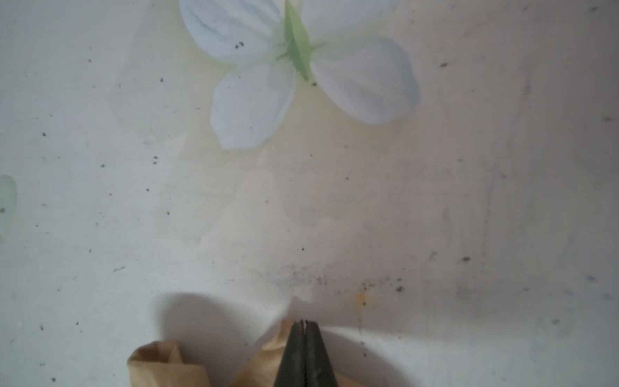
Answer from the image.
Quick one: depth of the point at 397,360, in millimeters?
Close to 97mm.
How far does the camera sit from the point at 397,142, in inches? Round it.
Around 4in.
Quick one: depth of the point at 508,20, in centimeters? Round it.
I'd say 9cm.
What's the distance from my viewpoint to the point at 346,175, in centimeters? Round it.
About 10cm from the camera.
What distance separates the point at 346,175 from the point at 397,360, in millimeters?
I'd say 76mm.
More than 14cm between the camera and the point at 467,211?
no
